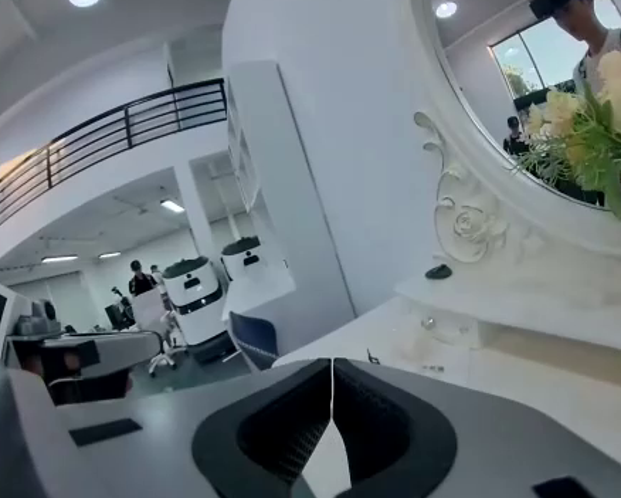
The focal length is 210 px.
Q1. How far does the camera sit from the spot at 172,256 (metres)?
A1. Approximately 3.741 m.

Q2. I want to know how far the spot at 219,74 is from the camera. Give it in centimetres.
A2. 294.1 cm or so.

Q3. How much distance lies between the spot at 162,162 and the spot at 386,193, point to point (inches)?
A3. Looks like 123.4 in.

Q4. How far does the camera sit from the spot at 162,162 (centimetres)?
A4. That's 254.0 cm.

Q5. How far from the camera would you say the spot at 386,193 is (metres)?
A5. It's about 0.584 m away.

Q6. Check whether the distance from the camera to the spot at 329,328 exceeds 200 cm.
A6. no

